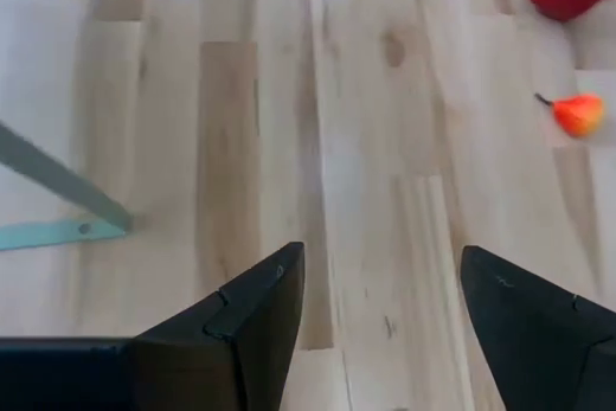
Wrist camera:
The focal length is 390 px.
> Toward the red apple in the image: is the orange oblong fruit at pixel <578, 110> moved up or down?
Up.
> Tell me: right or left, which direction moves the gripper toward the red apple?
Right.
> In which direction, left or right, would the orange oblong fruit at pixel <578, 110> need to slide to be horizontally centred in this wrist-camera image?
Left.
